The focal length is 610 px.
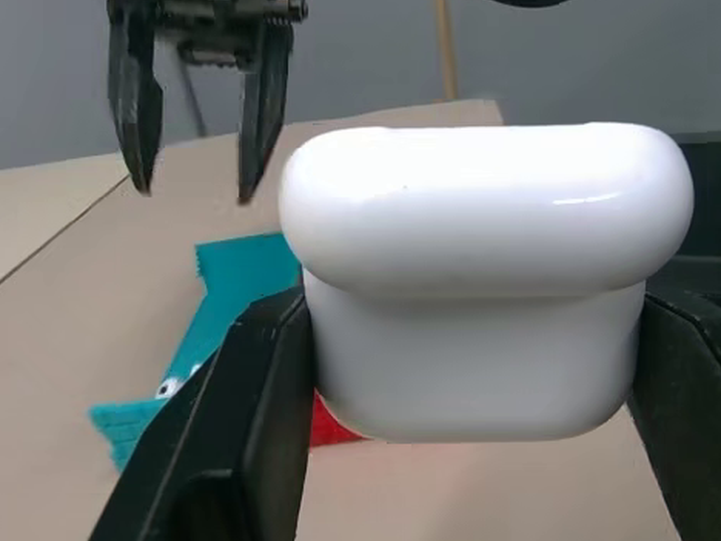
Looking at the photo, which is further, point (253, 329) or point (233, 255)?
point (233, 255)

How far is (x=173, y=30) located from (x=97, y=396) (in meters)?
0.17

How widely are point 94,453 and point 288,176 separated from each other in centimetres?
22.2

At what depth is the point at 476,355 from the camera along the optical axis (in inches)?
3.23

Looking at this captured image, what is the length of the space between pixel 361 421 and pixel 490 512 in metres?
0.12

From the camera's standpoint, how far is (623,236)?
0.218ft

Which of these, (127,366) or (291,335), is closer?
(291,335)

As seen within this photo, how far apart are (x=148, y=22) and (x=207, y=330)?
147 mm

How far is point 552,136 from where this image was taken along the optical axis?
71 millimetres

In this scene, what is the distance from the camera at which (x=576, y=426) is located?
84mm

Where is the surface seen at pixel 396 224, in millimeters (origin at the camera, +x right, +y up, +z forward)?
(4, 5, 70)

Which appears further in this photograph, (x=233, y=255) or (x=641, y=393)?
(x=233, y=255)

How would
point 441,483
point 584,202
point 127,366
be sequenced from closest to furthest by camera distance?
1. point 584,202
2. point 441,483
3. point 127,366

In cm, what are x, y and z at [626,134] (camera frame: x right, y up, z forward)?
(3.2, 1.6, 6.9)

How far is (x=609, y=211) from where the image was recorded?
2.60 inches

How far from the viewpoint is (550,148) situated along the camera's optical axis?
0.228ft

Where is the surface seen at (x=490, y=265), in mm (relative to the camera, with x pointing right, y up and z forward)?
(15, 1, 70)

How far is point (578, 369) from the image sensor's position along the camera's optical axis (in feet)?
0.27

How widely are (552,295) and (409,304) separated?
18 mm

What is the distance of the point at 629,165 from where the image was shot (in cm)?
6.7

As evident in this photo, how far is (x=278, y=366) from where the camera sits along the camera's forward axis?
0.07 meters

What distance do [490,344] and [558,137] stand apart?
0.03 meters

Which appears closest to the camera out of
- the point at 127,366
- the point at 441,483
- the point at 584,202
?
the point at 584,202
